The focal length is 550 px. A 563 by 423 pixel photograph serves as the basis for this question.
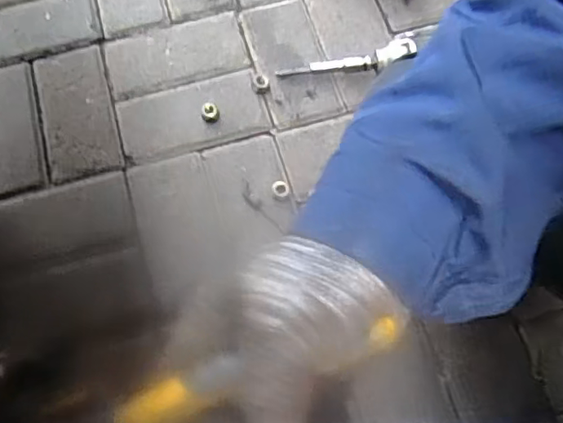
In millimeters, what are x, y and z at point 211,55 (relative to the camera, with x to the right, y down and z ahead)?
(-101, -225, 758)

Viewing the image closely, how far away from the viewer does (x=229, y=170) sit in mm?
697

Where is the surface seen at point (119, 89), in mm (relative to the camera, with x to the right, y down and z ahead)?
(-227, -171, 733)

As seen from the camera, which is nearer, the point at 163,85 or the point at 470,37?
the point at 470,37

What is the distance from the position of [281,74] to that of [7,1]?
17.25 inches

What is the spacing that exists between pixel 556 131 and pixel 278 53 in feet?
1.841

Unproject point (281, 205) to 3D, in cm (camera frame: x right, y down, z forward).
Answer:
(-0.3, -1.0, 68.5)

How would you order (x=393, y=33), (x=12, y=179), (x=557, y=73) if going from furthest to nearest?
(x=393, y=33) → (x=12, y=179) → (x=557, y=73)

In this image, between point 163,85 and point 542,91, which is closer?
point 542,91

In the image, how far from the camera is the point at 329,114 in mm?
739

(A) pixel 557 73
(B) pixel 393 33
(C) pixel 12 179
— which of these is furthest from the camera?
(B) pixel 393 33

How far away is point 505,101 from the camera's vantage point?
0.254m

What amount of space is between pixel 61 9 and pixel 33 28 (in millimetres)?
52

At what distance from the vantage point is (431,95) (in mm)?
258

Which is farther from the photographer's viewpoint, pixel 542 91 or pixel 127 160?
pixel 127 160

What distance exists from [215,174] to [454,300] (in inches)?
18.72

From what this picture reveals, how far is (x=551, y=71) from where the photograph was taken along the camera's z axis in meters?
0.249

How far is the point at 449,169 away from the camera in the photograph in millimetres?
242

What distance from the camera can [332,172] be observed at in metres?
0.257

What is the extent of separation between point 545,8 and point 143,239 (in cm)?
51.0

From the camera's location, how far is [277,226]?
2.209ft

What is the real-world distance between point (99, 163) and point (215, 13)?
0.280 meters

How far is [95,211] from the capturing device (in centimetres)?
66.2
